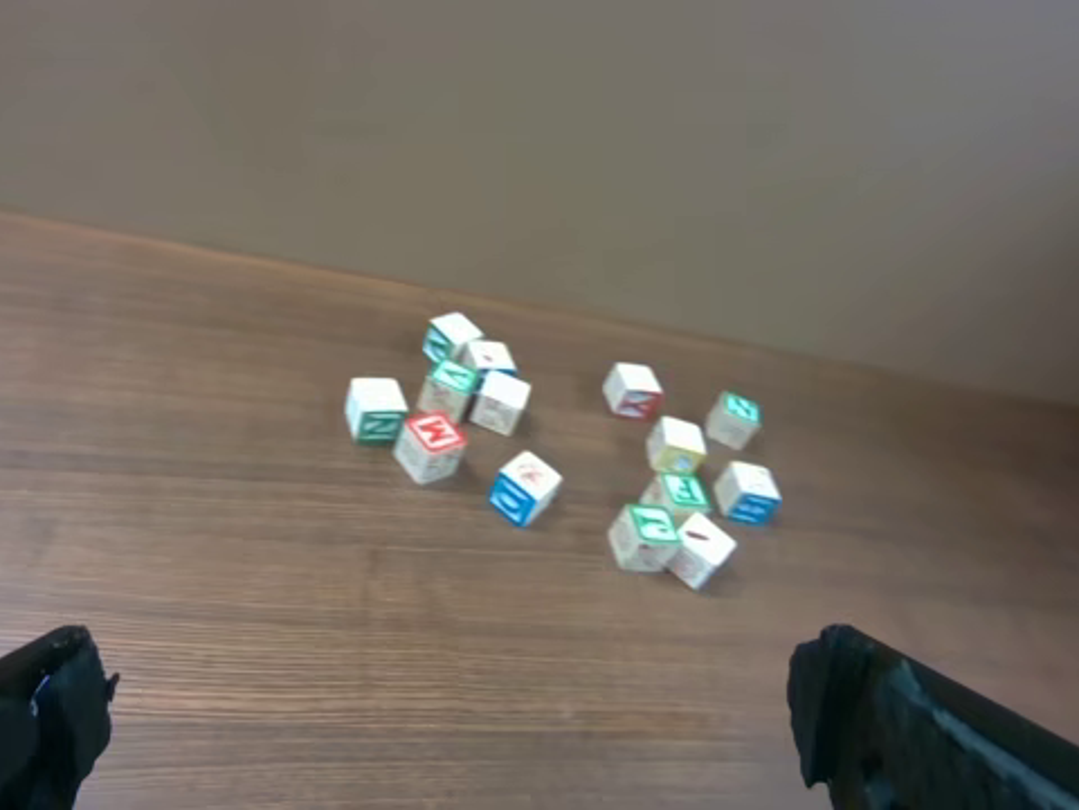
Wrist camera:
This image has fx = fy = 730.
[request] Width of the red-faced cube at pixel 430,446 greater than 63 mm?
A: Yes
B: No
[reply] B
[request] Is the blue-faced cube at pixel 527,484's width bigger than 50 mm?
A: No
B: Yes
[reply] A
[request] From where this photo was taken, how far away is the red-faced cube at pixel 430,446?
A: 142 mm
B: 444 mm
C: 304 mm
D: 207 mm
[reply] B
